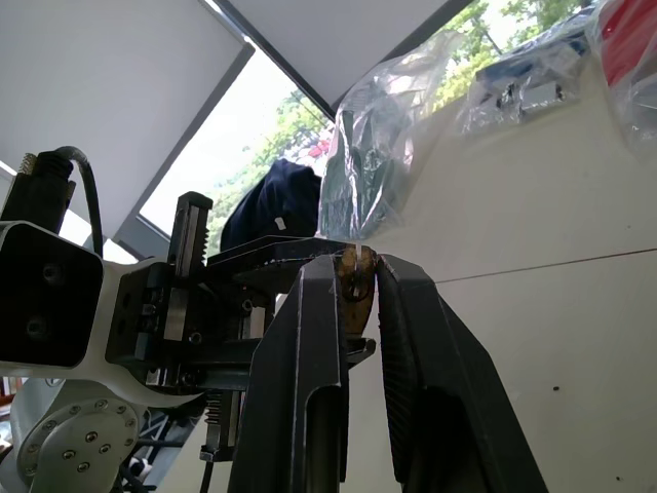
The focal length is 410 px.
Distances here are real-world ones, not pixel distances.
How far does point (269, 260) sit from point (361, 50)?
67.5 centimetres

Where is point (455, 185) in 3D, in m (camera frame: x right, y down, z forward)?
(0.151, -0.070, 0.458)

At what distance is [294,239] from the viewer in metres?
0.139

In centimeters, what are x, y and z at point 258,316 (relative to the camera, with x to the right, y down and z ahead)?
(-2.6, 2.8, 16.4)

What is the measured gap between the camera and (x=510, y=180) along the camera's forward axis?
15.04 inches

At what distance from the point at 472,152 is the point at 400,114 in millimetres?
123

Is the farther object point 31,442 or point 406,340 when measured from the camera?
point 31,442

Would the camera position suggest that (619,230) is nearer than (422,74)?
Yes

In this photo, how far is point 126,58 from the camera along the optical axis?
922 millimetres

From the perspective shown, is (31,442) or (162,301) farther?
(31,442)

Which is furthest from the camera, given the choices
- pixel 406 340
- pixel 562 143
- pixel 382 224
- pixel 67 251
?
pixel 382 224

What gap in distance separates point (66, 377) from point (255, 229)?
872 mm

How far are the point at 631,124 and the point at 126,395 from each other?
13.88 inches

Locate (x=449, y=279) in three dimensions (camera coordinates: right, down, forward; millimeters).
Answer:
(112, 29, 359)

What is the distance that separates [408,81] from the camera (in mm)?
549

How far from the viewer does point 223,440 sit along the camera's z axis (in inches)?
6.02

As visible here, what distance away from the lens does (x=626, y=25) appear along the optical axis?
0.954 ft

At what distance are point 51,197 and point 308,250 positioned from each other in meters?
0.101

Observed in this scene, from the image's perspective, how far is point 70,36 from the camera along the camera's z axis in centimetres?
90.1

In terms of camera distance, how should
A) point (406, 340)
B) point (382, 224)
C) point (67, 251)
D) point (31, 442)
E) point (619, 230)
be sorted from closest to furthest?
point (406, 340), point (67, 251), point (31, 442), point (619, 230), point (382, 224)

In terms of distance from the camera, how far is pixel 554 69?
394 mm

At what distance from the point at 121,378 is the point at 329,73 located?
76.8cm

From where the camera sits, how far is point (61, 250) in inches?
5.54
